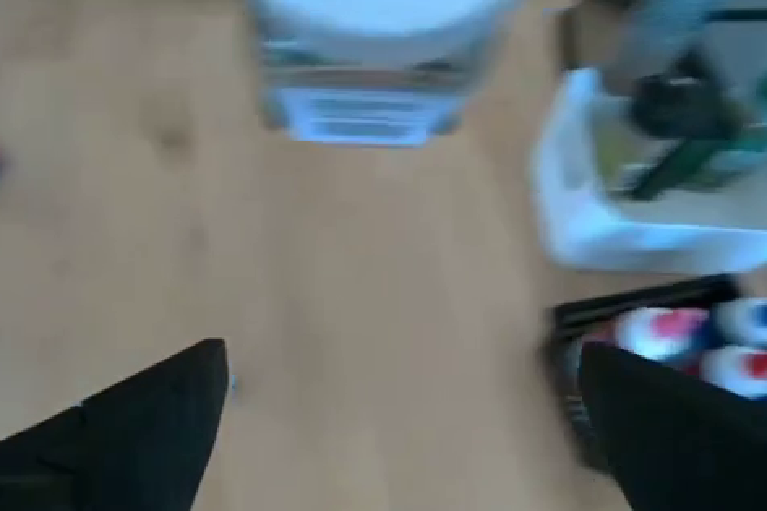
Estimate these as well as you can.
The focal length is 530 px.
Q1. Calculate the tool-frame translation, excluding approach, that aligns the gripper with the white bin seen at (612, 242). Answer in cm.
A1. right by 16.7 centimeters; down by 5.3 centimeters

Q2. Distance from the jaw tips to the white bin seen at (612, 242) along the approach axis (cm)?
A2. 25.9 centimeters

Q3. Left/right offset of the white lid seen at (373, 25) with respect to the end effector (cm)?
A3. left by 0.9 centimeters

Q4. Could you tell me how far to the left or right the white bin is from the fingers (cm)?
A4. right by 16.7 centimeters

